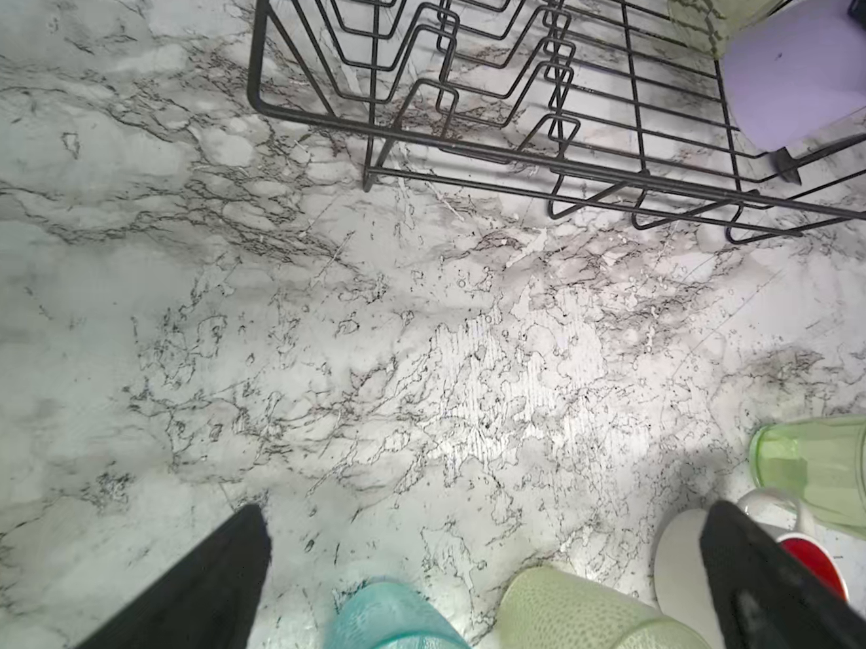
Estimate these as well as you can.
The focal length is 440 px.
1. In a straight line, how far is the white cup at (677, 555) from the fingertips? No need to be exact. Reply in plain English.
Looks like 28 cm.
